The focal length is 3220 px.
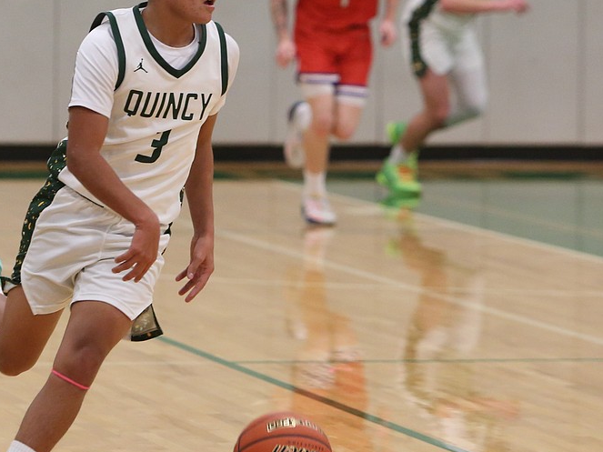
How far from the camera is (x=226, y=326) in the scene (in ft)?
48.0

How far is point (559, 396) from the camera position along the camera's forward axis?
1210cm

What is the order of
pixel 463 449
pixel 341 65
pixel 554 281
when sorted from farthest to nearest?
pixel 341 65 → pixel 554 281 → pixel 463 449

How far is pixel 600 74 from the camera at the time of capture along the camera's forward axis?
101 feet

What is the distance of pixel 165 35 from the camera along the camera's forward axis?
8492 millimetres

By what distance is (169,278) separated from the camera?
17.3 m

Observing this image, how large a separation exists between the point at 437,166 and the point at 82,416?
19.1m

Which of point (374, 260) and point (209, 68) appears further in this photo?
point (374, 260)

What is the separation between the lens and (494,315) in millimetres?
15538

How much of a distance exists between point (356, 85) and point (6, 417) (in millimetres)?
10677

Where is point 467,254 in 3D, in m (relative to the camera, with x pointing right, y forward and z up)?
(1.00, 19.44, -0.17)

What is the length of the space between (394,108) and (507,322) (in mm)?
14897

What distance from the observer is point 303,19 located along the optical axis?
2142 centimetres

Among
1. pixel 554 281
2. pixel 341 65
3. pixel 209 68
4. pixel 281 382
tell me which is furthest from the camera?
pixel 341 65

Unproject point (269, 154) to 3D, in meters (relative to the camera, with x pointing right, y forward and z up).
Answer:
(-0.29, 29.50, 0.66)

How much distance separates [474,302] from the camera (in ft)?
53.1

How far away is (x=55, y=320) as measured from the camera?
8917 mm

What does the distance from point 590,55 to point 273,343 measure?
1726cm

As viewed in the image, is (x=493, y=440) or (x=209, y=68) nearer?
(x=209, y=68)

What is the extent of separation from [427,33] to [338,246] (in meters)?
4.65

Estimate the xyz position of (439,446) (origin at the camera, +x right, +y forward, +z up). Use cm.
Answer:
(45, 1044, -72)

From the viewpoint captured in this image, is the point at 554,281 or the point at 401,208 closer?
the point at 554,281

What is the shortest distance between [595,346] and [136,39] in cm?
606
